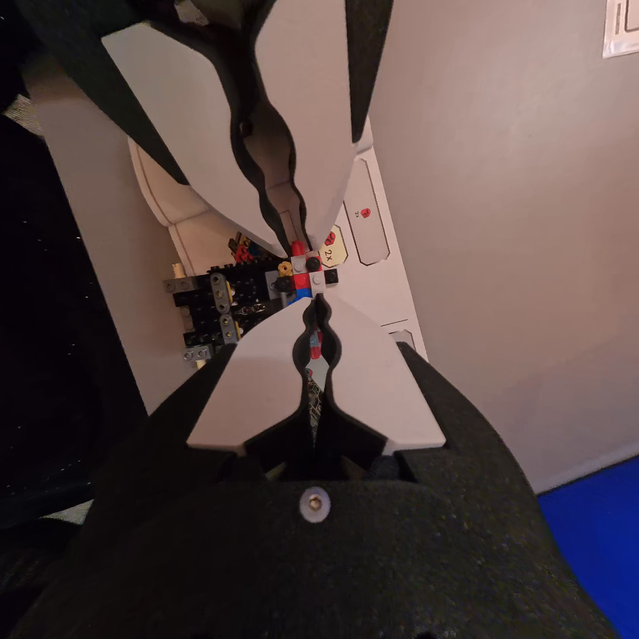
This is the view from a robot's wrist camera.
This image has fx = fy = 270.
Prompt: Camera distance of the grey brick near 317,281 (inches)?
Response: 5.6 inches or so.

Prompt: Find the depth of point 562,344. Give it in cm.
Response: Around 14.7 centimeters.

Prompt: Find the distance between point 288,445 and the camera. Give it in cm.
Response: It's roughly 7.1 centimeters from the lens.

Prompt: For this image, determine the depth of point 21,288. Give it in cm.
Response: I'd estimate 18.8 centimeters.

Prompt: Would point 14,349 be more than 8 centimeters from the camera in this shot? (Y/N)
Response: Y

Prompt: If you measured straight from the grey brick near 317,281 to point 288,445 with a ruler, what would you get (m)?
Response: approx 0.089 meters

